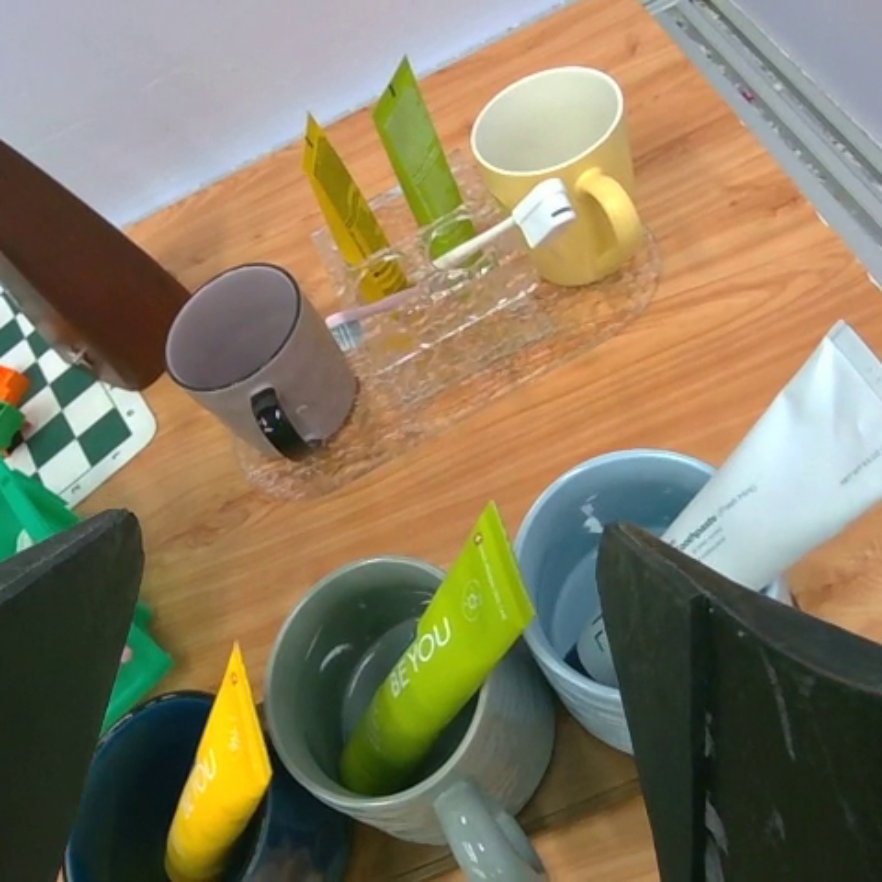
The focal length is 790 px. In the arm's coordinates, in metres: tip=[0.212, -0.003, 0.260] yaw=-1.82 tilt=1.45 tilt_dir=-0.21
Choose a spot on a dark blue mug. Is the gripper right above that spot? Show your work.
Dark blue mug: at (129, 781)
Spot straight below the gripper: (583, 756)
Offset right in the picture ~ -0.172 m
Offset up in the picture ~ -0.012 m
Picture right, in the arm's axes = (cos(yaw), sin(yaw)) = (cos(-1.82), sin(-1.82)) = (-0.247, -0.969)
Picture up, in the arm's axes = (-sin(yaw), cos(yaw)) = (0.969, -0.247)
Move = offset right * picture right + offset up * picture up = -0.172 * (-0.247, -0.969) + (-0.012) * (0.969, -0.247) = (0.031, 0.170) m
Goal = tip + move = (0.212, -0.003) + (0.031, 0.170) = (0.243, 0.167) m
Length of the move = sqrt(0.031**2 + 0.170**2) = 0.173 m
Lined up (within 0.02 m)? 0.173 >= 0.02, so no
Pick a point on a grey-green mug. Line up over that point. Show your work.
Grey-green mug: at (489, 754)
Spot straight below the gripper: (583, 756)
Offset right in the picture ~ -0.020 m
Offset up in the picture ~ -0.011 m
Picture right, in the arm's axes = (cos(yaw), sin(yaw)) = (cos(-1.82), sin(-1.82)) = (-0.247, -0.969)
Picture up, in the arm's axes = (-sin(yaw), cos(yaw)) = (0.969, -0.247)
Move = offset right * picture right + offset up * picture up = -0.020 * (-0.247, -0.969) + (-0.011) * (0.969, -0.247) = (-0.006, 0.022) m
Goal = tip + move = (0.212, -0.003) + (-0.006, 0.022) = (0.206, 0.019) m
Length of the move = sqrt((-0.006)**2 + 0.022**2) = 0.023 m
Lined up to begin with (within 0.02 m)? 0.023 >= 0.02, so no
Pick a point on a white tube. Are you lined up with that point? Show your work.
White tube: at (785, 469)
Spot straight below the gripper: (583, 756)
Offset right in the picture ~ 0.089 m
Offset up in the picture ~ 0.051 m
Picture right, in the arm's axes = (cos(yaw), sin(yaw)) = (cos(-1.82), sin(-1.82)) = (-0.247, -0.969)
Picture up, in the arm's axes = (-sin(yaw), cos(yaw)) = (0.969, -0.247)
Move = offset right * picture right + offset up * picture up = 0.089 * (-0.247, -0.969) + 0.051 * (0.969, -0.247) = (0.027, -0.099) m
Goal = tip + move = (0.212, -0.003) + (0.027, -0.099) = (0.239, -0.102) m
Length of the move = sqrt(0.027**2 + (-0.099)**2) = 0.103 m
Lined up (within 0.02 m)? 0.103 >= 0.02, so no
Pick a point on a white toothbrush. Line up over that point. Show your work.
White toothbrush: at (452, 258)
Spot straight below the gripper: (583, 756)
Offset right in the picture ~ -0.025 m
Offset up in the picture ~ 0.237 m
Picture right, in the arm's axes = (cos(yaw), sin(yaw)) = (cos(-1.82), sin(-1.82)) = (-0.247, -0.969)
Picture up, in the arm's axes = (-sin(yaw), cos(yaw)) = (0.969, -0.247)
Move = offset right * picture right + offset up * picture up = -0.025 * (-0.247, -0.969) + 0.237 * (0.969, -0.247) = (0.236, -0.034) m
Goal = tip + move = (0.212, -0.003) + (0.236, -0.034) = (0.448, -0.037) m
Length of the move = sqrt(0.236**2 + (-0.034)**2) = 0.238 m
Lined up to begin with (within 0.02 m)? 0.238 >= 0.02, so no
